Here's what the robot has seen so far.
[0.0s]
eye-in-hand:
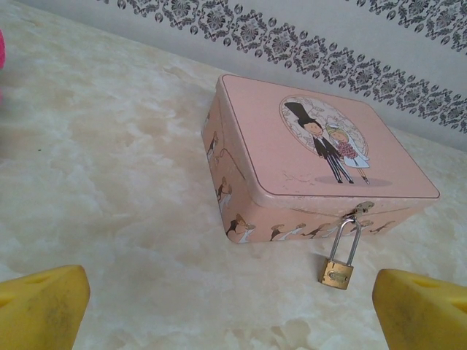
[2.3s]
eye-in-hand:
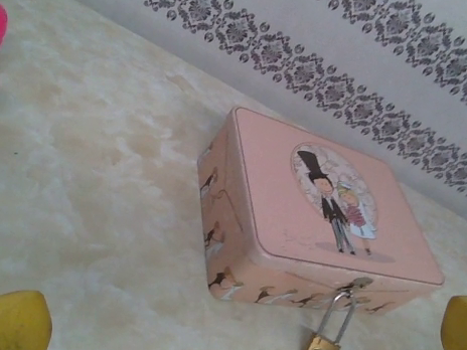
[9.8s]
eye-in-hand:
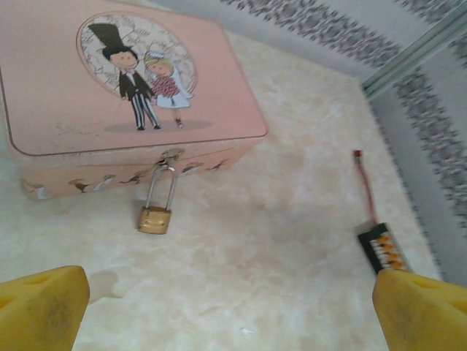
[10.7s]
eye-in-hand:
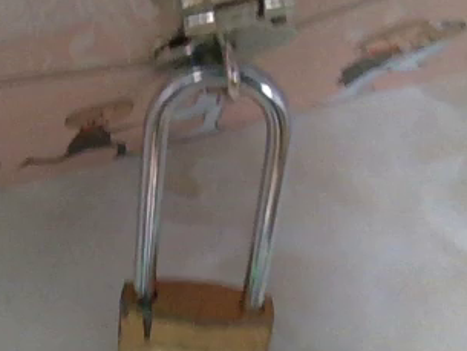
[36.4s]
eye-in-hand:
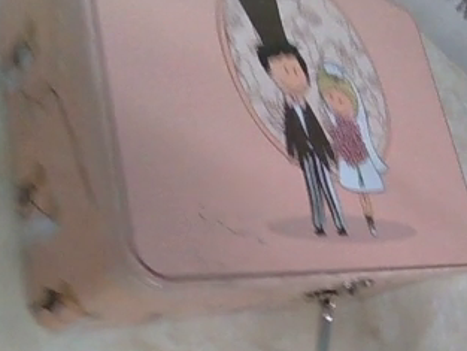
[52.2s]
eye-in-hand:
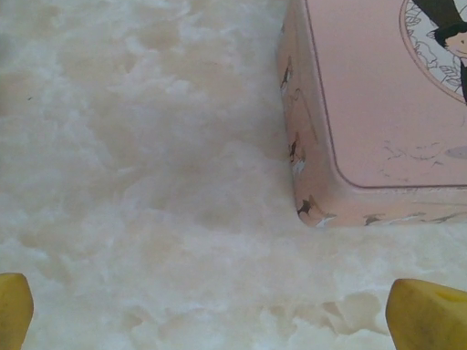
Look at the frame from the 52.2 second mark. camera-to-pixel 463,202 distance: 219 millimeters
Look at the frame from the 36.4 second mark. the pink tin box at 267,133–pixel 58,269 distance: 100 millimeters
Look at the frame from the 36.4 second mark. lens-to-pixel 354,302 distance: 378 millimeters
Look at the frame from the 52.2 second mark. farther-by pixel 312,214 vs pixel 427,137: 42 millimeters
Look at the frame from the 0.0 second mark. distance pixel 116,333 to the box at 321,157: 240 millimeters
